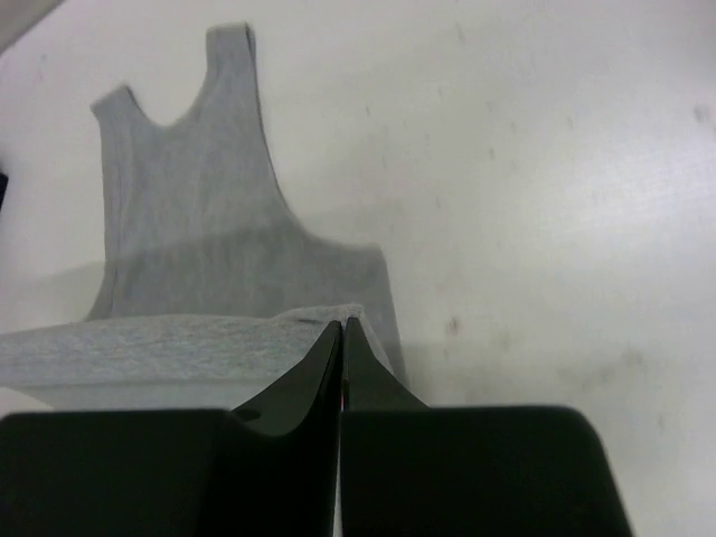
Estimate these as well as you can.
the point at column 333, row 175 vs the point at column 546, row 83, which is further away
=> The more distant is the point at column 333, row 175.
the point at column 699, row 491 vs the point at column 351, row 156, which is further away
=> The more distant is the point at column 351, row 156.
the point at column 656, row 391 vs the point at column 352, row 86, which is further away
=> The more distant is the point at column 352, row 86.
How far does the point at column 699, row 172 lie from the point of view of this shot?
=> Roughly 8.7 inches.
